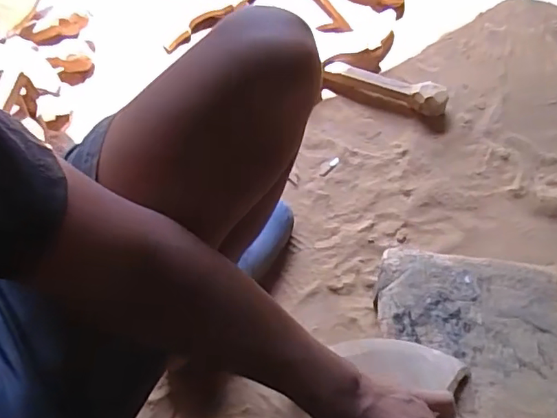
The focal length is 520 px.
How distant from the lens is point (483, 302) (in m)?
0.597

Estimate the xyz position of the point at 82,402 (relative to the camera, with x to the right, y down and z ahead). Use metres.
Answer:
(-0.164, 0.161, 0.486)

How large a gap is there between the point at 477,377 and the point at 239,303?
30.3 cm

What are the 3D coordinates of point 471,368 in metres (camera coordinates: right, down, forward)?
(0.206, 0.167, 0.568)

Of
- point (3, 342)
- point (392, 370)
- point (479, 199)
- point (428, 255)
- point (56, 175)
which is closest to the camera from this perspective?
point (56, 175)

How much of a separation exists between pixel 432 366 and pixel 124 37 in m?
0.800

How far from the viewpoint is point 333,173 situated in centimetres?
84.4

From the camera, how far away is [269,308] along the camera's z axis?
0.426 metres

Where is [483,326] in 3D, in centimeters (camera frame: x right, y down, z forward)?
(22.9, 12.9, 58.7)

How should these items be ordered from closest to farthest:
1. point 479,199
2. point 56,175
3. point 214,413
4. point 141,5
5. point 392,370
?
point 56,175
point 392,370
point 214,413
point 479,199
point 141,5

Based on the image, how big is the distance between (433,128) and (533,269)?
326mm

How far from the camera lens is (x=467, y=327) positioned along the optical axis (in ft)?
1.921

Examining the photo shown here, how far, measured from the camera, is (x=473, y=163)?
0.831 metres

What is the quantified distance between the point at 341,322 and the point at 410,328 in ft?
0.579

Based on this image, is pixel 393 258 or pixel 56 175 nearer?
pixel 56 175

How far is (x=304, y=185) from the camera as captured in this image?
837 millimetres

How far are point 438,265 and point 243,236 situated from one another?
0.819ft

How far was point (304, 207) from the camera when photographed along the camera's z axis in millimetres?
820

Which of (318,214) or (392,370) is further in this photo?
(318,214)

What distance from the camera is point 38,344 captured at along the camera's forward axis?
1.486ft

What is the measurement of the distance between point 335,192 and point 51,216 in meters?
0.564

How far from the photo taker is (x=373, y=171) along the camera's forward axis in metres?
0.841

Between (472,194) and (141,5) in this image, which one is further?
(141,5)
